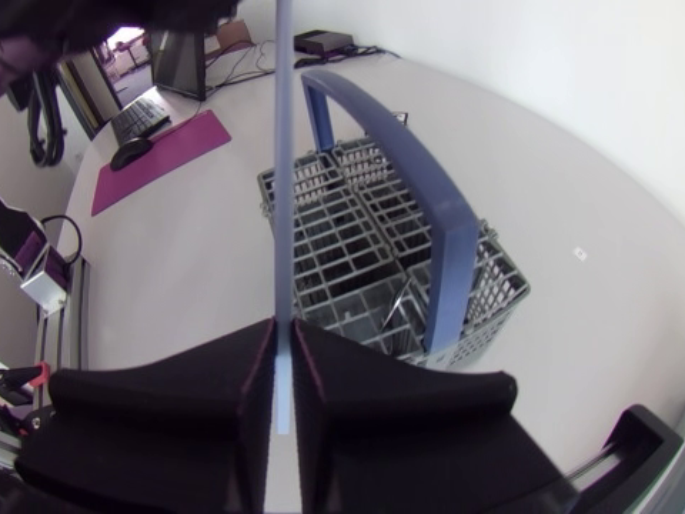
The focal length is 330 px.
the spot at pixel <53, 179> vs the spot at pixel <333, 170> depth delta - 138.9 centimetres
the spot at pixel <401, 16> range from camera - 68.9 centimetres
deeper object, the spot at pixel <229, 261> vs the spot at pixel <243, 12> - The spot at pixel <243, 12>
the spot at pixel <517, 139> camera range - 48.8 centimetres
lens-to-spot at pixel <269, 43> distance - 117.4 centimetres
